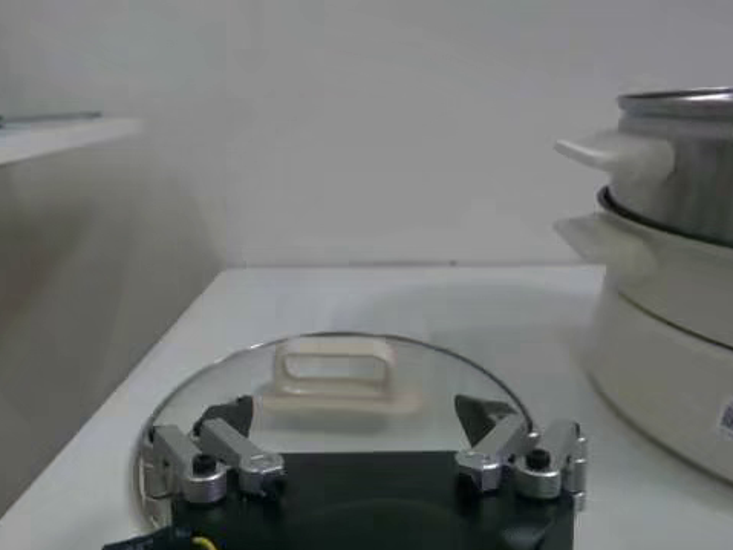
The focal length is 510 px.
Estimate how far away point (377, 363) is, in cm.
35.0
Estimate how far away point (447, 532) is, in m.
0.135
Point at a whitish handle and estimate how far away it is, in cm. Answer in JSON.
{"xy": [632, 157], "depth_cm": 29.2}
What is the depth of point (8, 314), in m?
0.788
